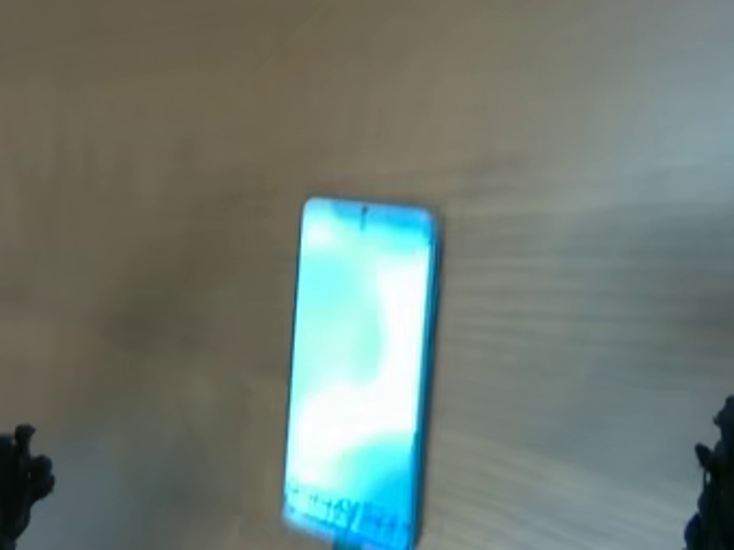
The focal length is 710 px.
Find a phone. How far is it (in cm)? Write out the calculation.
Location: (369, 243)
Edges: (349, 545), (371, 202)
Size in pixels = √((371 − 349)² + (545 − 202)²) = 344 px
Actual size ≈ 17.0 cm
Distance = focal length × actual size ÷ size in pixels = 710 × 17.0 ÷ 344 = 35.1 cm
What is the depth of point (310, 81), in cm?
37.9
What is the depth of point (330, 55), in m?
0.374
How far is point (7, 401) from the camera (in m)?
0.501
